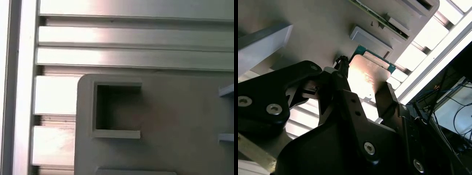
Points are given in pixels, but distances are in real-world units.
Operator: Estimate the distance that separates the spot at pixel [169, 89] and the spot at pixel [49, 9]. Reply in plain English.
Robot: That's roughly 11.5 cm.
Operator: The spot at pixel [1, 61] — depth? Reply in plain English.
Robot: The depth is 23.3 cm.
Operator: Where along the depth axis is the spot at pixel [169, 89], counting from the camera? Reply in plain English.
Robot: About 22.0 cm from the camera.
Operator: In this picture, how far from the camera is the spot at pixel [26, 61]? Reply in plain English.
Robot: That's 23.3 cm.
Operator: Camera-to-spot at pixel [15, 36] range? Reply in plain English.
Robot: Approximately 23.8 cm.
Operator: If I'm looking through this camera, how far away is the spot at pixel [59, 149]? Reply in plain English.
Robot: It's about 22.3 cm away.
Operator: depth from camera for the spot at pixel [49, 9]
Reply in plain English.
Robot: About 23.9 cm from the camera.
